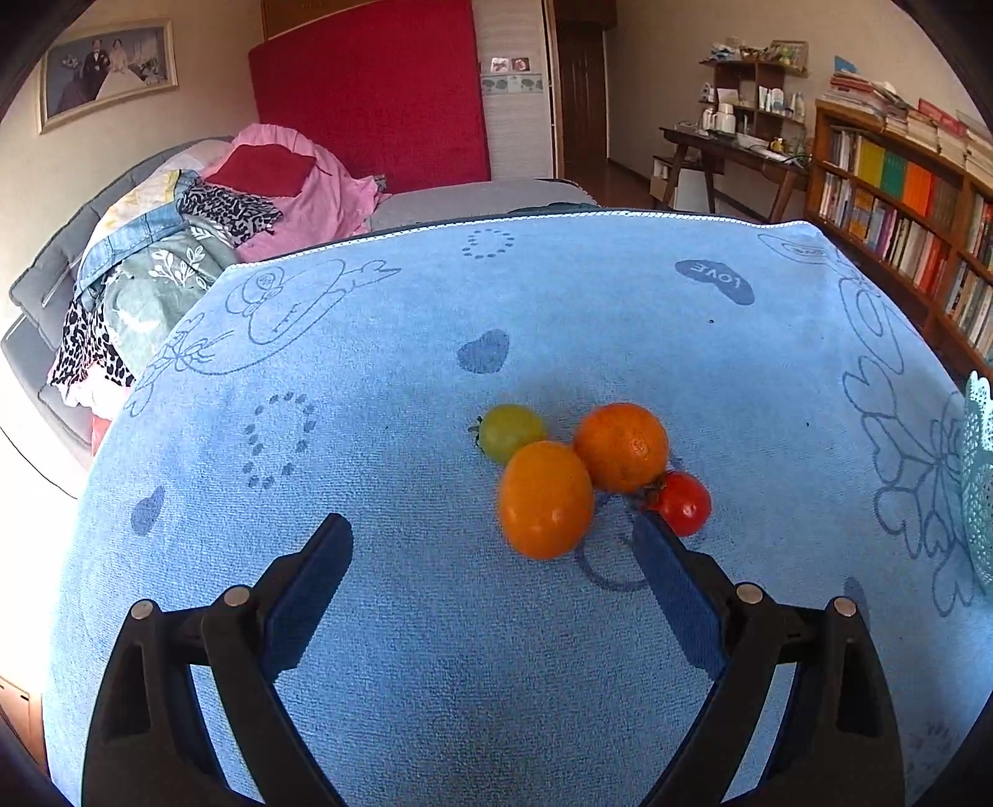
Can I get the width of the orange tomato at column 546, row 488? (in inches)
1.4 inches.

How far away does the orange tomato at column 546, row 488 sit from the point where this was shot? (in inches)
5.1 inches.

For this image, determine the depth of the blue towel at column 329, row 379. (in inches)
8.4 inches.

